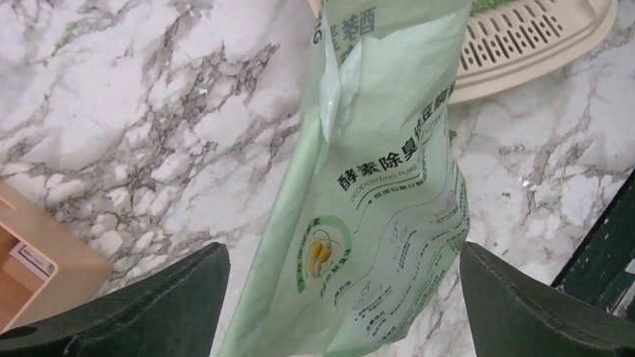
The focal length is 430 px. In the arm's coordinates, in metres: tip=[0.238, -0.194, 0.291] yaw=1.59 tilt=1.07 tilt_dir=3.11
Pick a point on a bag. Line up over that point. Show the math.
Bag: at (364, 237)
Spot straight below the gripper: (335, 264)
Gap right in the picture ≈ 0.017 m
Gap up in the picture ≈ 0.017 m
Picture right, in the arm's axes = (cos(yaw), sin(yaw)) = (cos(1.59), sin(1.59)) = (-0.019, 1.000)
Picture up, in the arm's axes = (-sin(yaw), cos(yaw)) = (-1.000, -0.019)
Move = gap right × picture right + gap up × picture up = 0.017 × (-0.019, 1.000) + 0.017 × (-1.000, -0.019) = (-0.017, 0.017) m
Target = tip + move = (0.238, -0.194) + (-0.017, 0.017) = (0.221, -0.177) m
Distance to move = √((-0.017)² + 0.017²) = 0.024 m
Lined up already (within 0.02 m)? 0.024 ≥ 0.02, so no
